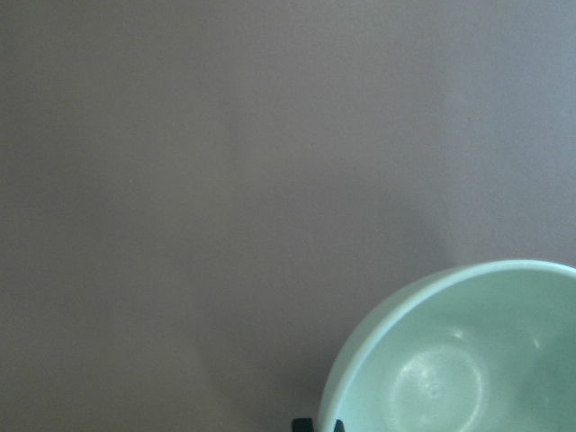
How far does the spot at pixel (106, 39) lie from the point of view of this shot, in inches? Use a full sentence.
The spot at pixel (106, 39) sits 7.8 in from the camera.
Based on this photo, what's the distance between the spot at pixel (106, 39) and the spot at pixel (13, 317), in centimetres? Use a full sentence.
The spot at pixel (106, 39) and the spot at pixel (13, 317) sit about 13.7 cm from each other.
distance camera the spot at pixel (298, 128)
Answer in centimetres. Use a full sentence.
The spot at pixel (298, 128) sits 21.3 cm from the camera.
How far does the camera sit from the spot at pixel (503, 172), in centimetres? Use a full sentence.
The spot at pixel (503, 172) lies at roughly 23.1 cm from the camera.
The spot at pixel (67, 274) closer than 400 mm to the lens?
Yes
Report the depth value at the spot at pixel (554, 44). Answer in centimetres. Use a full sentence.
The spot at pixel (554, 44) sits 23.6 cm from the camera.
